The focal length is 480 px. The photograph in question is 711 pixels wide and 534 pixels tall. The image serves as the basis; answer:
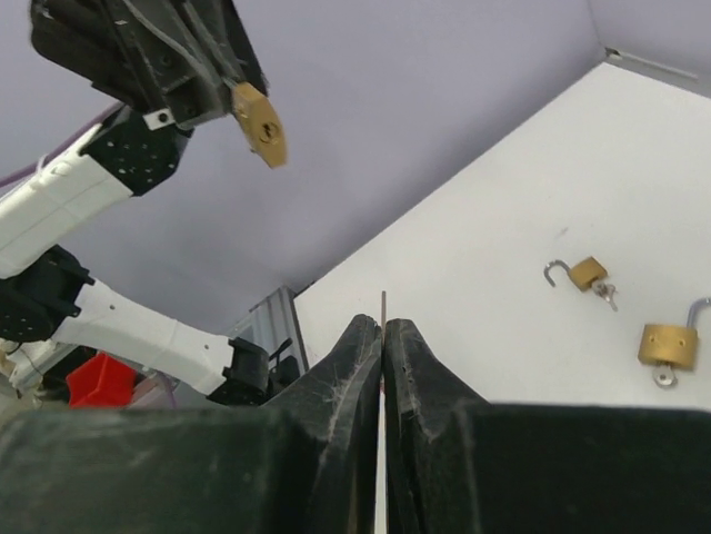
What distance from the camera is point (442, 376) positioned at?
0.298ft

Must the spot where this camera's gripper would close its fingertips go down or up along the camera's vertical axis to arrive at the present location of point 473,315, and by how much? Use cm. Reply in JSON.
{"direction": "down", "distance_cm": 4.8}

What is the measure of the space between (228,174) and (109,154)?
0.41m

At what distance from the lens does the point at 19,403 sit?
258.6 centimetres

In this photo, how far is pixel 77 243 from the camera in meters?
0.81

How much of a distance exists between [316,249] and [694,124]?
641 mm

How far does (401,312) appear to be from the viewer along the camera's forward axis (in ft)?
2.38

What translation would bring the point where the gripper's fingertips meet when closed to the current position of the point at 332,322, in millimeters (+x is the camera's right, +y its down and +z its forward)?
(-45, 75, 662)

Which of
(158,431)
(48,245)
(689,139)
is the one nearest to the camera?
(158,431)

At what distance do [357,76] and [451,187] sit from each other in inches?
9.68

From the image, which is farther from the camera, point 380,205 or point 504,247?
point 380,205

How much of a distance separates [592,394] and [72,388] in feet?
3.50

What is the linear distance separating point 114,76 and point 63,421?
394 mm

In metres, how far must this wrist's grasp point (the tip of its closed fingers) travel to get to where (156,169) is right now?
0.33

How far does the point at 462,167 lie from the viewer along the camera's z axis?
2.954 ft

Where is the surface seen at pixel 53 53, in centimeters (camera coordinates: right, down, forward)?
(-21.4, -15.2, 35.4)

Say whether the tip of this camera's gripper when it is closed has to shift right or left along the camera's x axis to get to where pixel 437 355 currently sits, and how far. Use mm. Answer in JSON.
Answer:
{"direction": "right", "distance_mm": 102}

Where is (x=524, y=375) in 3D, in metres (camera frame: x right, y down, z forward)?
(0.197, 0.125, 0.541)

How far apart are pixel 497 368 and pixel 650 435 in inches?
22.41

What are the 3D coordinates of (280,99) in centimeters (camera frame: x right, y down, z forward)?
(-11.5, -26.2, 75.8)

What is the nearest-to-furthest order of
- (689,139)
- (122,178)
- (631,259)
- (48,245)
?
(122,178)
(48,245)
(631,259)
(689,139)

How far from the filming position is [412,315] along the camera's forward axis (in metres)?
0.71

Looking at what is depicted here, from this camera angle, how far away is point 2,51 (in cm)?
63.7

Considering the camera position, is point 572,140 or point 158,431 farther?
point 572,140

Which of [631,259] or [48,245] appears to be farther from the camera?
[631,259]

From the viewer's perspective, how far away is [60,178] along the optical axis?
1.389 feet

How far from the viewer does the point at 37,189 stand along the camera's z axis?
0.43 m
